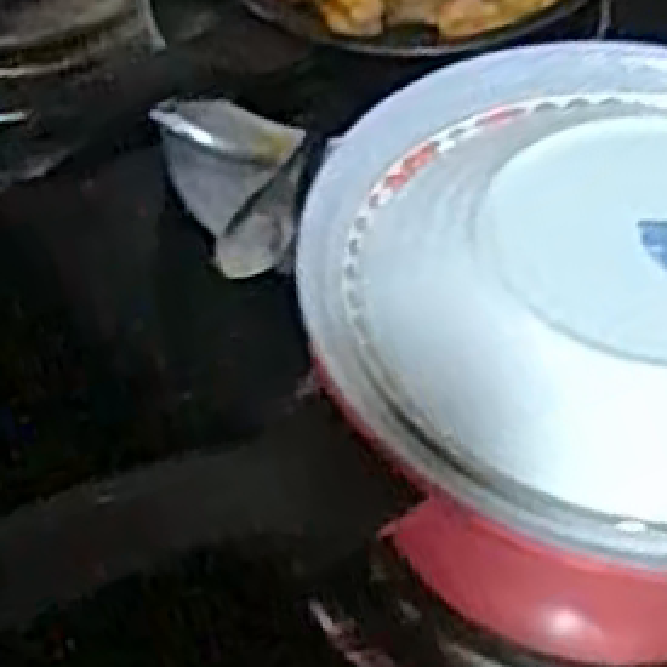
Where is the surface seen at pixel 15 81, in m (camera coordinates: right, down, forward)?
(-0.142, -0.113, 0.704)

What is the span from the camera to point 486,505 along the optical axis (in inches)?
16.89

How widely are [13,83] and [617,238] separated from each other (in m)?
0.343

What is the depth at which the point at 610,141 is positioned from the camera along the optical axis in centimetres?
49.4

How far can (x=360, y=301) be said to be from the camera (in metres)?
0.466

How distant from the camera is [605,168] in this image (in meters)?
0.482

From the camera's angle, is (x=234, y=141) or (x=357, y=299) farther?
(x=234, y=141)

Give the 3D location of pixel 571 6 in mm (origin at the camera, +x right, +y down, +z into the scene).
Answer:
(83, -115, 557)

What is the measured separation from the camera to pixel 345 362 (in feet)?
1.460

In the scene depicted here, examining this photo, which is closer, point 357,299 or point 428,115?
point 357,299

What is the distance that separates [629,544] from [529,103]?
0.171 meters

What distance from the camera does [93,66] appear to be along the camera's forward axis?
0.695 meters

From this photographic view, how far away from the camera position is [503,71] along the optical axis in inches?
20.99

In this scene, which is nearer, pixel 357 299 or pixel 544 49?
pixel 357 299

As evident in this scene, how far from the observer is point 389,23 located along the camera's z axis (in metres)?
0.598

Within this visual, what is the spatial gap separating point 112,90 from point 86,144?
1.08 inches

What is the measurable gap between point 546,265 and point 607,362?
0.035m

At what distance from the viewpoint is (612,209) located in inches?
18.46

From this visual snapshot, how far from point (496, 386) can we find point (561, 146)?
91 mm

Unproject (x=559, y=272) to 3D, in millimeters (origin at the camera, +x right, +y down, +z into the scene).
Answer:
(63, -17, 447)

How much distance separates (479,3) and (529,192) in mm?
154
